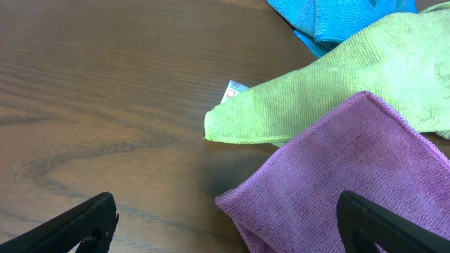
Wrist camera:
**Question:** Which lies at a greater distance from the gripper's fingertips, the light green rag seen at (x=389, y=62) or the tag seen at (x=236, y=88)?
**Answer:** light green rag

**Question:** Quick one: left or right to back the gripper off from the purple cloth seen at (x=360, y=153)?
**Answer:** left

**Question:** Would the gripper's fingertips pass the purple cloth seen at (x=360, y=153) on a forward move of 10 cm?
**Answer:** yes

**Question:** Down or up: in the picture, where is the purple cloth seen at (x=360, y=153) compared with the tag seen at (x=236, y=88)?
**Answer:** down

